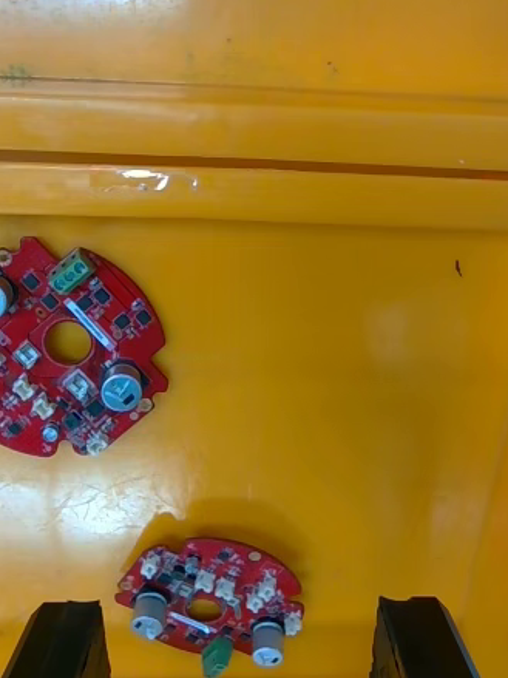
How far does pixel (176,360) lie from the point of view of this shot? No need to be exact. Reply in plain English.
The camera sees pixel (176,360) at a depth of 26 cm.
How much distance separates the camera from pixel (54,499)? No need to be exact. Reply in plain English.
Pixel (54,499) lies at roughly 29 cm from the camera.
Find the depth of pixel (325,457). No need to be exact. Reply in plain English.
From the viewpoint of this photo, pixel (325,457) is 29 cm away.
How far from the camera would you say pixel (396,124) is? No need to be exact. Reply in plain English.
Looking through the camera, pixel (396,124) is about 17 cm away.
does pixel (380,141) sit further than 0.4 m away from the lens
No
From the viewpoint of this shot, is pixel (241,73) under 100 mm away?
No
